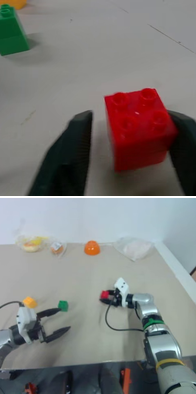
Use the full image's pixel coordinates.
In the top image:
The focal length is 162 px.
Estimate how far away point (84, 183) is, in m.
0.077
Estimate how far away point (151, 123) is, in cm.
7.7
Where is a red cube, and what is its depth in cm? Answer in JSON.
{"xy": [140, 127], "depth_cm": 7.8}
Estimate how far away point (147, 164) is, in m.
0.094
